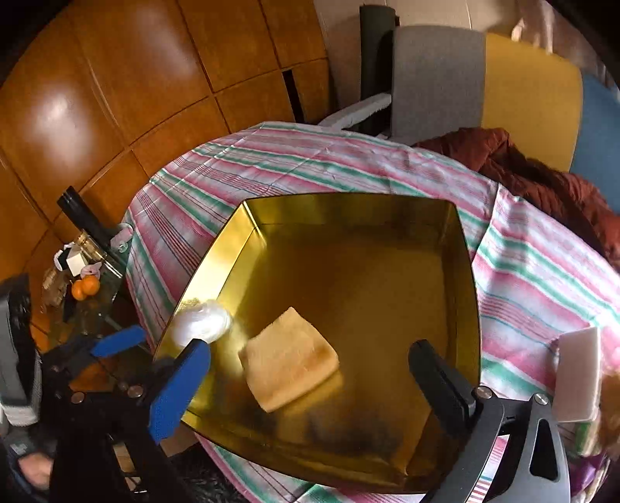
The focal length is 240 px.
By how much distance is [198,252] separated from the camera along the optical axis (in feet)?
1.142

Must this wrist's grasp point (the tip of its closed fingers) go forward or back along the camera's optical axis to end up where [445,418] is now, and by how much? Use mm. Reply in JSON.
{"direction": "back", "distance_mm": 63}

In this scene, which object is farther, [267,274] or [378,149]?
[378,149]

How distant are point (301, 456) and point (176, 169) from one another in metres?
0.811

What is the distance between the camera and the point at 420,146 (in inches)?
18.26

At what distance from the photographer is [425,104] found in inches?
26.03

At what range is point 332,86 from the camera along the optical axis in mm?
1083

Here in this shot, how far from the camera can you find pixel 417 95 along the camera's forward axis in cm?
66.1

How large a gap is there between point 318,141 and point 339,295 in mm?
413

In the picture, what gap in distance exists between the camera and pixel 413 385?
0.178 m

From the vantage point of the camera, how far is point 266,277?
28.8cm

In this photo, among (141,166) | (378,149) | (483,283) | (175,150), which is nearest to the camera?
(483,283)

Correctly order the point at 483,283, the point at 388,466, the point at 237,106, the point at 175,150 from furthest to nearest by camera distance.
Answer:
the point at 237,106 → the point at 175,150 → the point at 483,283 → the point at 388,466

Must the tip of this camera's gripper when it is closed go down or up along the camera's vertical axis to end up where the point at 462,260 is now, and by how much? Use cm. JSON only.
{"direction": "up", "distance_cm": 4.7}

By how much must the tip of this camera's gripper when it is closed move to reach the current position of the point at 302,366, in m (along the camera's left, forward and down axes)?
(0.006, 0.053, 0.041)

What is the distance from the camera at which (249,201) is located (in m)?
0.311

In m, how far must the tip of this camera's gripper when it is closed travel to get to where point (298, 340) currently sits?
0.070

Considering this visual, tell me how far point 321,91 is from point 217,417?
4.687ft

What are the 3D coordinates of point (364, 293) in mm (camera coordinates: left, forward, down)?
(-58, 244, 24)

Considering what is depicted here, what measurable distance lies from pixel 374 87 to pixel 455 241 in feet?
3.224

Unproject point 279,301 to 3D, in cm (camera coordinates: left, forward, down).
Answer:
(3.3, 26.3, 3.4)

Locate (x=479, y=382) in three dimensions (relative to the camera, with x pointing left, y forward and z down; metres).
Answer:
(-0.117, 0.120, 0.077)

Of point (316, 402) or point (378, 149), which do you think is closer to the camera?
point (316, 402)

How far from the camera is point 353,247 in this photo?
0.932 ft

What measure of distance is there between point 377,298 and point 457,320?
0.284ft

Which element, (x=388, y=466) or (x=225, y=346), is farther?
(x=225, y=346)

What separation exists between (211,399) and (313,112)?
1318 mm
